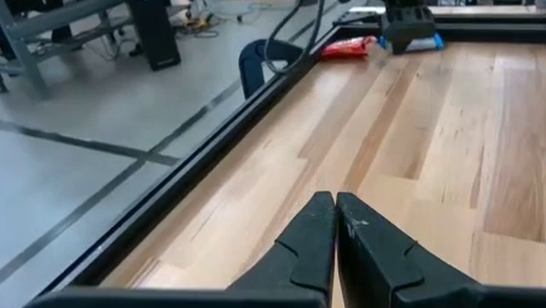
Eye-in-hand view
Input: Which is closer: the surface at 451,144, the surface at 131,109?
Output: The surface at 451,144.
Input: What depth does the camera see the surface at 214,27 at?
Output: Approximately 410 centimetres.
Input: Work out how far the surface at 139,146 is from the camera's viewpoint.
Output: Approximately 229 centimetres.
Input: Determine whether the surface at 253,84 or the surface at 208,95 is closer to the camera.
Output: The surface at 253,84.
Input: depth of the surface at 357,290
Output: Approximately 8 centimetres.
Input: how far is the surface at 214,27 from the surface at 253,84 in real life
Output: Approximately 377 centimetres.
